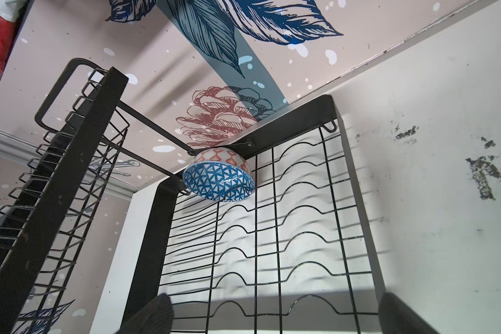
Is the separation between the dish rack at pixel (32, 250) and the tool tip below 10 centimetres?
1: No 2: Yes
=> 1
